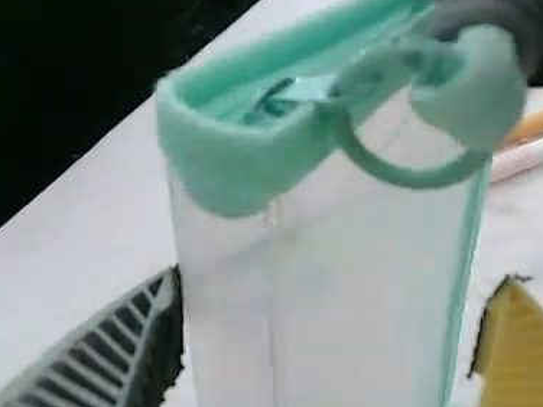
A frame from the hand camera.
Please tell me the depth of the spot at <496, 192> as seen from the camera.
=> About 36.9 centimetres
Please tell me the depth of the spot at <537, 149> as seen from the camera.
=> About 37.0 centimetres
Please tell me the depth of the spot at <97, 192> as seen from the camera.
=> About 57.3 centimetres
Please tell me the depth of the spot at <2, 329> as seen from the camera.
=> About 50.4 centimetres
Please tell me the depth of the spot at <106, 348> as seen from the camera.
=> About 10.6 centimetres
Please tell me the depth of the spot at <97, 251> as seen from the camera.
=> About 51.1 centimetres
